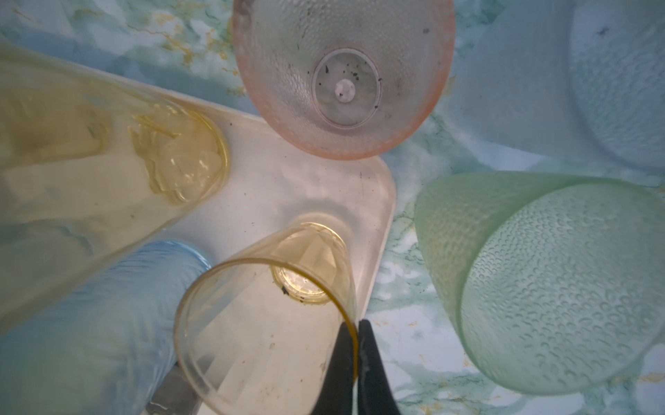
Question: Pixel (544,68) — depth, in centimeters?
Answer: Roughly 6.8 centimeters

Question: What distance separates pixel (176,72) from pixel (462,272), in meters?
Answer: Roughly 0.193 meters

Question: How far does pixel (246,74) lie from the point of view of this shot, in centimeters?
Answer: Roughly 8.0 centimeters

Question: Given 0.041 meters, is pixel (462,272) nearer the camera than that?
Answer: No

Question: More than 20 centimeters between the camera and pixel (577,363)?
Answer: No

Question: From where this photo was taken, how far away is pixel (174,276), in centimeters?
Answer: Roughly 14.4 centimeters

